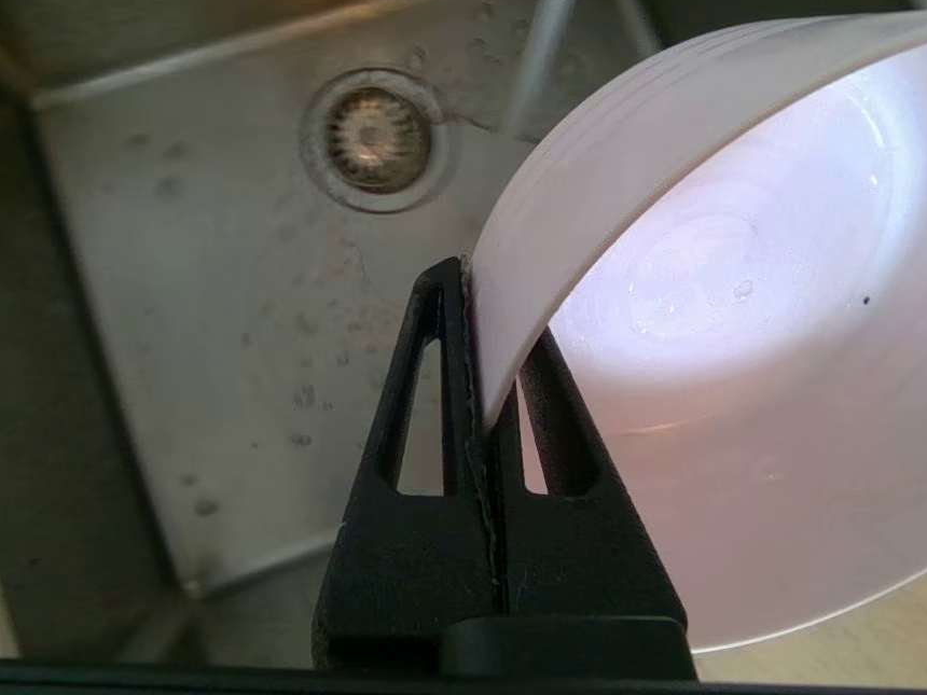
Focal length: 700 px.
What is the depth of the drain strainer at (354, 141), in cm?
54.0
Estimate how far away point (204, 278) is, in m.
0.517
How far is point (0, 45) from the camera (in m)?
0.463
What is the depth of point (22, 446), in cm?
34.6
